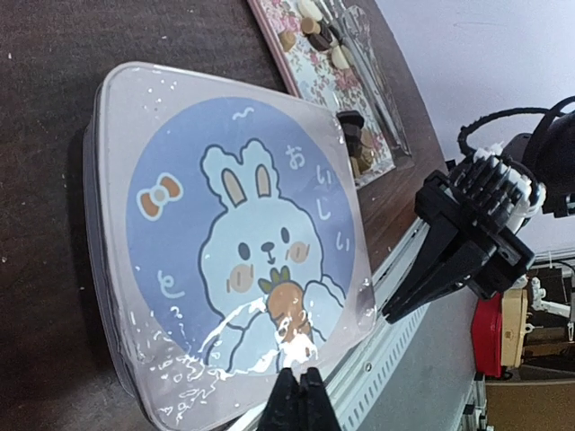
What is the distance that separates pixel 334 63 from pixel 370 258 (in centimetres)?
24.5

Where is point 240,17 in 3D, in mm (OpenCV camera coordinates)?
(-56, -213, 257)

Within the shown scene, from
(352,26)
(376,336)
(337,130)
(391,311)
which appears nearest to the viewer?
(391,311)

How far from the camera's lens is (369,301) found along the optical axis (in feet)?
0.73

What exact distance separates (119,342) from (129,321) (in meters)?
0.01

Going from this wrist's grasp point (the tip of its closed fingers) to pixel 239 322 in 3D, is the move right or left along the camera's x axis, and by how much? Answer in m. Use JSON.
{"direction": "left", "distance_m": 0.029}

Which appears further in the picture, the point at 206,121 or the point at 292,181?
the point at 292,181

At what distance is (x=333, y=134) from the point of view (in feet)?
0.75

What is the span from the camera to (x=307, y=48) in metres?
0.32

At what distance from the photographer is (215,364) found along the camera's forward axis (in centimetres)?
12.9

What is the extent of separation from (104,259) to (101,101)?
70 mm

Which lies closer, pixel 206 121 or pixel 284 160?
pixel 206 121

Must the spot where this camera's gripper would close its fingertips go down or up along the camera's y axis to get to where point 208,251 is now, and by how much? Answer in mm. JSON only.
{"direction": "up", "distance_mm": 40}

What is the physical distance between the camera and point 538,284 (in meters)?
0.97

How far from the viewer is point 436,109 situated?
680 millimetres

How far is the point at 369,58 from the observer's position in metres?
0.37

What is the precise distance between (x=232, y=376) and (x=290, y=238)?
87mm

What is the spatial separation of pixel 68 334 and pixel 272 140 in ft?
0.55

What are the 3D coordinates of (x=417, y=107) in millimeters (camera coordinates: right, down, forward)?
(267, -257, 591)

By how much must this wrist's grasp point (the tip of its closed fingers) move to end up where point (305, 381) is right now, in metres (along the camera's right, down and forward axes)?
(0.002, -0.006, -0.010)

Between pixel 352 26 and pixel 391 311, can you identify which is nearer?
pixel 391 311

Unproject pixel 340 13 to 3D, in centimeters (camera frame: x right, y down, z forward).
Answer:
(5.9, -27.7, 32.9)

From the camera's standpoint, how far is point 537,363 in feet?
7.18

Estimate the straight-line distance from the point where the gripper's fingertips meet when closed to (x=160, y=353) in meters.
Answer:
0.06

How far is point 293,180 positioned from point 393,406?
321 mm

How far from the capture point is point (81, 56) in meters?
0.15

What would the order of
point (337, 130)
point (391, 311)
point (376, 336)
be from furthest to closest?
point (376, 336)
point (337, 130)
point (391, 311)
